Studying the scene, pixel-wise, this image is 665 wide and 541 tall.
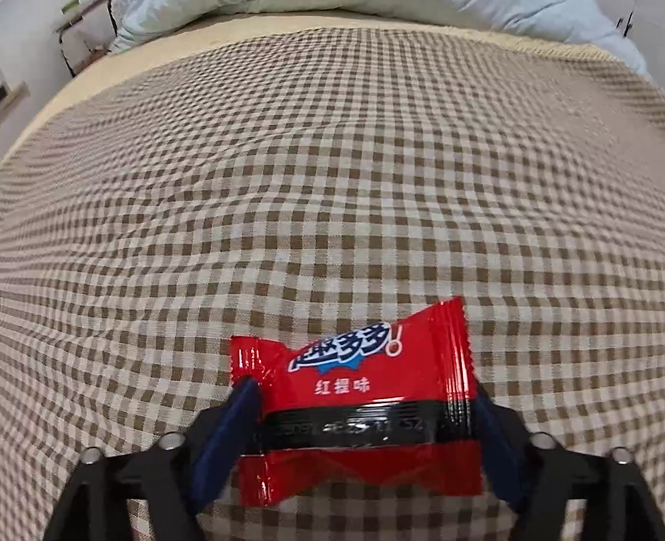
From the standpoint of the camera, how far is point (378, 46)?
0.897 ft

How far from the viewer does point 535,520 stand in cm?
3.6

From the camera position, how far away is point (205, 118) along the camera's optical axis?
0.209 metres

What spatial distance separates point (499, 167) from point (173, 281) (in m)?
0.188

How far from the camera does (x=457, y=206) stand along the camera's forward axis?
0.144 metres

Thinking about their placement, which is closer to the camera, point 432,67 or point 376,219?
point 376,219

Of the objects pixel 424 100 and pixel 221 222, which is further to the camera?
pixel 424 100

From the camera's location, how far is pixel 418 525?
0.251 feet

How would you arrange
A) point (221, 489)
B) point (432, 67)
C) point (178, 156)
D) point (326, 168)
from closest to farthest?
point (221, 489) < point (326, 168) < point (178, 156) < point (432, 67)

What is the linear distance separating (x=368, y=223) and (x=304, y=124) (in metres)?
0.097

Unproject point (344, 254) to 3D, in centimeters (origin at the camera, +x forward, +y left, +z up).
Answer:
(13.3, -0.5, 0.7)

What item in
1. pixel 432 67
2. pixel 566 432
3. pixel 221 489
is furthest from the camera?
pixel 432 67

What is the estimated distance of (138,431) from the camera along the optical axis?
97 mm

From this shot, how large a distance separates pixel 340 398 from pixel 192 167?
16.5 centimetres

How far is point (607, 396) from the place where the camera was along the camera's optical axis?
3.48 inches

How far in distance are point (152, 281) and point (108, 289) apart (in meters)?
0.033

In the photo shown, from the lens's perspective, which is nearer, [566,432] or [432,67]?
[566,432]

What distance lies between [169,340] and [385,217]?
0.112 meters

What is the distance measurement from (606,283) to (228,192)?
0.210 metres

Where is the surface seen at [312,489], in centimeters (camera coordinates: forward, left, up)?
(8.6, 0.8, -7.4)

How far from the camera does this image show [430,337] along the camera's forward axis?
0.303ft

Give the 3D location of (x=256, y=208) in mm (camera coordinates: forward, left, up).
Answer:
(151, 38, 31)

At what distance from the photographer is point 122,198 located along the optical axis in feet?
0.565
